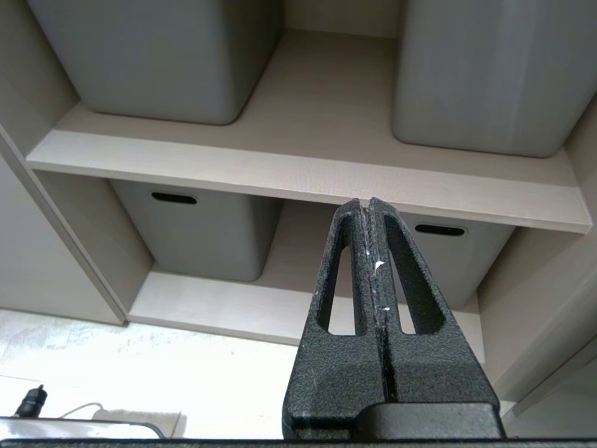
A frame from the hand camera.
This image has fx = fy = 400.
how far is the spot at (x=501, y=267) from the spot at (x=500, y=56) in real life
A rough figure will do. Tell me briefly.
Roughly 42 cm in a straight line.
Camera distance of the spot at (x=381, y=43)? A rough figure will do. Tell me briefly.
Close to 75 cm.
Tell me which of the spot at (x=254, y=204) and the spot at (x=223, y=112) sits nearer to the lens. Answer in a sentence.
The spot at (x=223, y=112) is the nearer one.
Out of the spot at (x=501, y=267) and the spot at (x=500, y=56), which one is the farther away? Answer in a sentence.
That would be the spot at (x=501, y=267).
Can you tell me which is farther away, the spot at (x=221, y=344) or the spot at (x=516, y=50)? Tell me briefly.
Looks like the spot at (x=221, y=344).
